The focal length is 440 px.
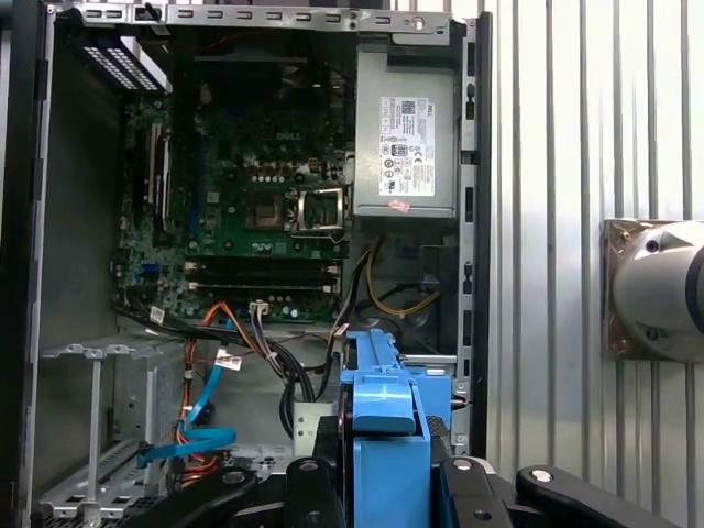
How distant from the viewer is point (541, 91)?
505 mm

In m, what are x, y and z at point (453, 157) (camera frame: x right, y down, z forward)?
(0.080, -0.085, 0.336)

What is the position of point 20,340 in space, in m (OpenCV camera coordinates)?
(-0.239, 0.052, 0.313)

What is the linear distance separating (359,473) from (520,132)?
0.481 metres

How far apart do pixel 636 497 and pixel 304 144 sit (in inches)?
21.47

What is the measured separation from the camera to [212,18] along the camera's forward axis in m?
0.323

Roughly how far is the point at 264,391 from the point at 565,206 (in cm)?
40.0

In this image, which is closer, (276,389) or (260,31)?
(260,31)

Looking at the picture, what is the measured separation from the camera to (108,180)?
44.7 centimetres

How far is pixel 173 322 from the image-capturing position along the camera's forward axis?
15.86 inches

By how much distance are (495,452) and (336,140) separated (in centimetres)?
39.1

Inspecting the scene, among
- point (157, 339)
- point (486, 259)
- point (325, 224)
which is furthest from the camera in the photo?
point (325, 224)

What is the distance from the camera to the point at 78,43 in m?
0.362

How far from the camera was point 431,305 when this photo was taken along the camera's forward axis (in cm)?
47.1

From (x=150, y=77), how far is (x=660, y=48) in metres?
0.576

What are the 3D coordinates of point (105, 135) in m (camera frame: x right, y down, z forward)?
(-0.248, -0.135, 0.439)

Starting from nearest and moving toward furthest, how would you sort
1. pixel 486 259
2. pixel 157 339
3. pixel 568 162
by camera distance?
pixel 486 259, pixel 157 339, pixel 568 162

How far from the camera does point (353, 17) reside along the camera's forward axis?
1.070 feet

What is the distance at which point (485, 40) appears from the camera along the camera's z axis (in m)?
0.327

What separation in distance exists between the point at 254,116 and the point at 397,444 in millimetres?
432

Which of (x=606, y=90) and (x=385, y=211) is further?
(x=606, y=90)

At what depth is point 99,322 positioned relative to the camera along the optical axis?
438 millimetres

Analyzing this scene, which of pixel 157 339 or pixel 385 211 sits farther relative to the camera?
pixel 157 339
